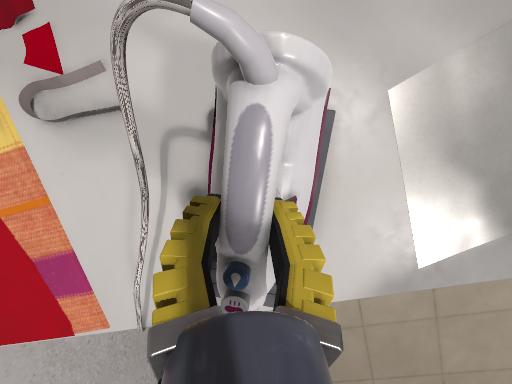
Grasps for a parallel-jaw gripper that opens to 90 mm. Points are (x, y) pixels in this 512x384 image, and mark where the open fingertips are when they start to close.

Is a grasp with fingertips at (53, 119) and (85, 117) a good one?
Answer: No

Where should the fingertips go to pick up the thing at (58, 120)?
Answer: [[63, 109], [71, 128]]

